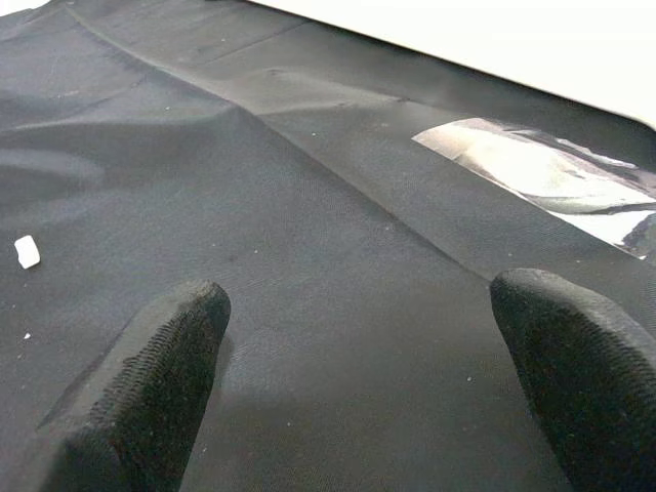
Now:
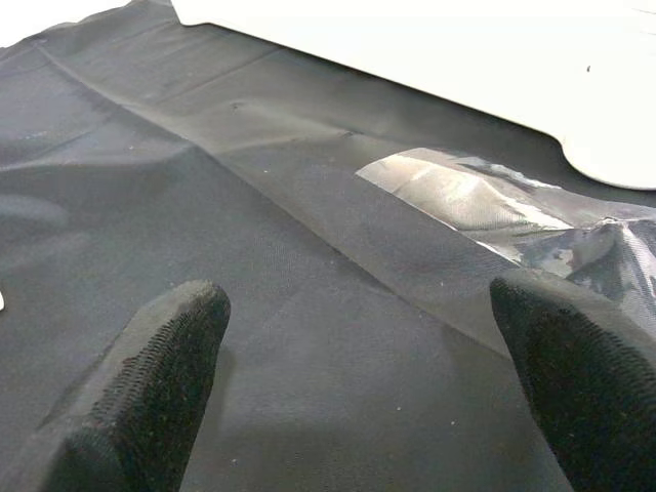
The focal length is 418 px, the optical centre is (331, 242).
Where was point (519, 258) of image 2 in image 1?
[593, 228]
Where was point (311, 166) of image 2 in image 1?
[359, 131]
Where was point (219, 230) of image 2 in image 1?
[262, 191]
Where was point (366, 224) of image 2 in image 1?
[422, 189]
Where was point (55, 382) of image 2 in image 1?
[89, 337]
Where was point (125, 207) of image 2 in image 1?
[163, 167]
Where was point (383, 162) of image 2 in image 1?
[441, 129]
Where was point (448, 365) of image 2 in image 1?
hidden
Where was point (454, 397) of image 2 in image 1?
hidden
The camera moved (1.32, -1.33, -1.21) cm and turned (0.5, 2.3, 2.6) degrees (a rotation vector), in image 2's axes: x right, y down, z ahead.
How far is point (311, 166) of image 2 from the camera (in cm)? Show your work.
Match in image 1: (359, 131)
Lens distortion: small
Without the rotation = (359, 131) rotated by (-0.5, -2.3, -2.6) degrees = (337, 134)
Disparity in y = 134 − 166 = -32 px
Pixels from centre = 134 − 242 = -108 px
Depth = (focal length × move down − pixels from centre × move ahead) / disparity = (418 × (-1.33) − (-108) × (-1.21)) / (-32) = (-555.94 − 130.68) / (-32) = -686.62 / (-32) = 21.5 cm
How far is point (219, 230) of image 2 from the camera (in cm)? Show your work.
Match in image 1: (262, 191)
Lens distortion: small
Without the rotation = (262, 191) rotated by (-0.5, -2.3, -2.6) degrees = (243, 198)
Disparity in y = 198 − 230 = -32 px
Pixels from centre = 198 − 242 = -44 px
Depth = (focal length × move down − pixels from centre × move ahead) / disparity = (418 × (-1.33) − (-44) × (-1.21)) / (-32) = (-555.94 − 53.24) / (-32) = -609.18 / (-32) = 19.0 cm
